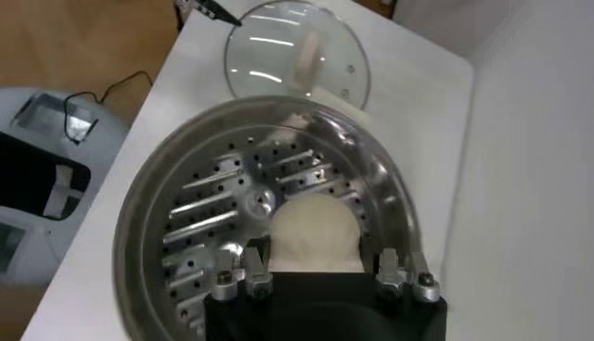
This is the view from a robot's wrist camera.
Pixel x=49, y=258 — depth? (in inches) 33.2 inches.
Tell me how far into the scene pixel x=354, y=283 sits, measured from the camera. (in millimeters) 156 millimeters.
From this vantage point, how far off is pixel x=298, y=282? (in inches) 6.2 inches.
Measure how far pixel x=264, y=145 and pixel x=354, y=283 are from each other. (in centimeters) 25.7 centimeters.
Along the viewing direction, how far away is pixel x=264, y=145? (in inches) 15.2 inches.
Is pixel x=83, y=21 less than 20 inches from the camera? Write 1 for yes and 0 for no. 0
